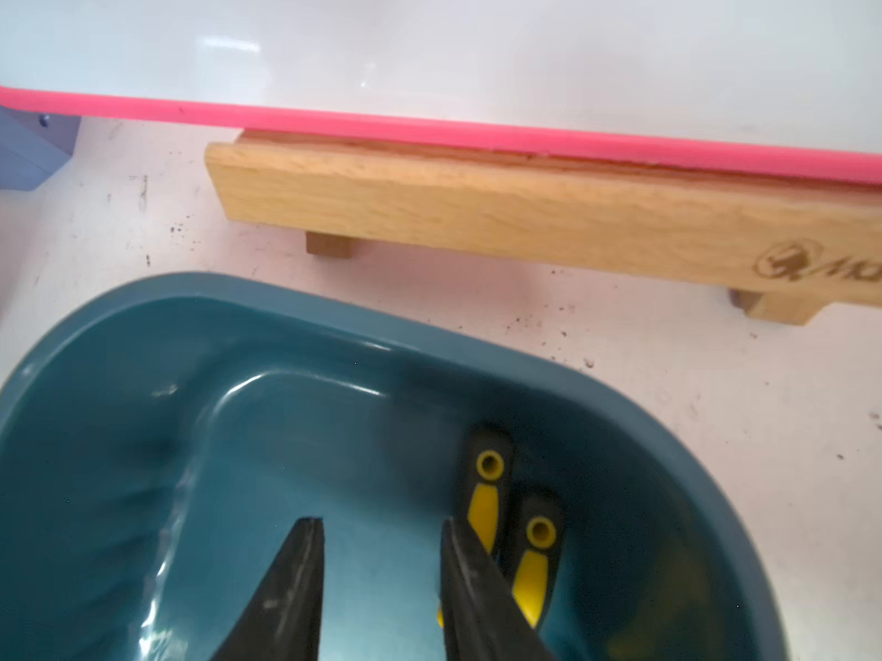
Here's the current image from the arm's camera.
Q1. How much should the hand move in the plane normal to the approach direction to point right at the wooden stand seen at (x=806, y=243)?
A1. The in-plane displacement from the gripper axis to the wooden stand seen at (x=806, y=243) amounts to 3.5 in right and 2.7 in up.

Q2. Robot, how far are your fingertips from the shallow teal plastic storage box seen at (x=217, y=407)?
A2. The shallow teal plastic storage box seen at (x=217, y=407) is 3.4 in away.

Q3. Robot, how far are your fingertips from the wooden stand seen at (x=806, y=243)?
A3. The wooden stand seen at (x=806, y=243) is 4.4 in away.

